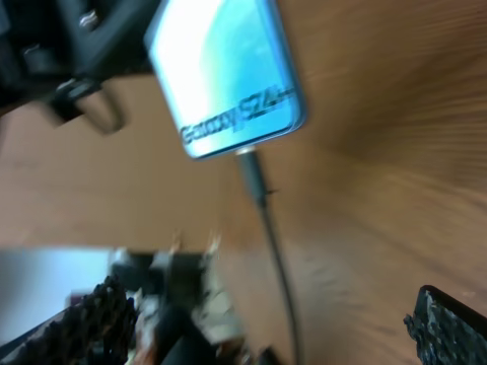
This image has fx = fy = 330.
Q: Does the ray from the fingers go within 3 centimetres of the phone?
A: no
Q: What forward distance along the approach axis separates the fingertips from the phone? Tell me briefly.
A: Roughly 6.5 centimetres.
